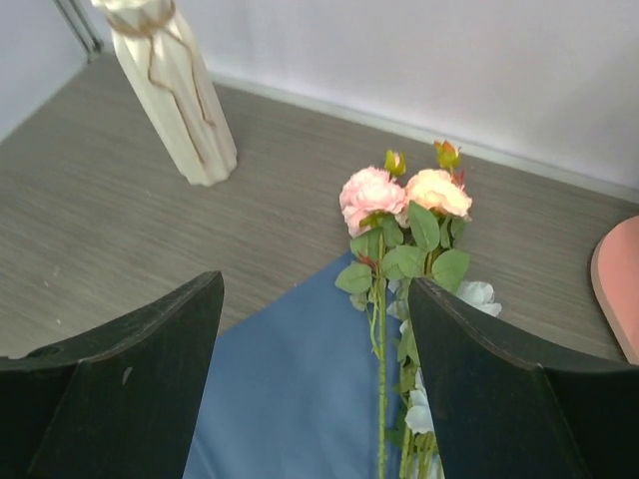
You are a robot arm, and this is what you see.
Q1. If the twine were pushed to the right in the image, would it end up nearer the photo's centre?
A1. Yes

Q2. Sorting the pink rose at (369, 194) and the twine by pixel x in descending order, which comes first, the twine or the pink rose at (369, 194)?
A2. The pink rose

